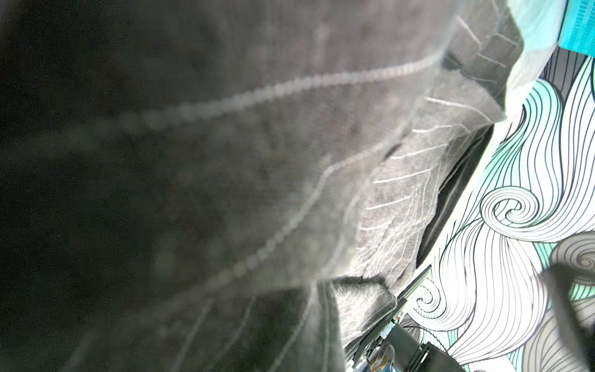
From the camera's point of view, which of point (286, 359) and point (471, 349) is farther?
point (471, 349)

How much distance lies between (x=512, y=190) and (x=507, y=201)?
0.03 meters

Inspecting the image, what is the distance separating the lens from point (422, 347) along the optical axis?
39.5 cm

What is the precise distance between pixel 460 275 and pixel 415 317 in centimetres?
20.7

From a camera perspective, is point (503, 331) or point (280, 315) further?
point (503, 331)

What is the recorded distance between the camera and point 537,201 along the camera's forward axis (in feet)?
1.60

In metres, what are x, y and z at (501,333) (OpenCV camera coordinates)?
(0.547, 0.349, 0.545)

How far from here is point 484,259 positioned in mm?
560

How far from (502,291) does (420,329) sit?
264mm

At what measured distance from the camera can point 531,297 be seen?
0.50 m

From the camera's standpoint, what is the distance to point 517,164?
50.6 centimetres

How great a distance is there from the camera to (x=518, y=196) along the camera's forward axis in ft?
1.67

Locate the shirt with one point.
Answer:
(257, 161)

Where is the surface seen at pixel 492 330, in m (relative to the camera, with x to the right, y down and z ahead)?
(0.534, 0.348, 0.555)

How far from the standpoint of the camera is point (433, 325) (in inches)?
25.79

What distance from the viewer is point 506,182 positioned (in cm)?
52.0

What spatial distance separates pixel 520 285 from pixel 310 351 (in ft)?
2.41
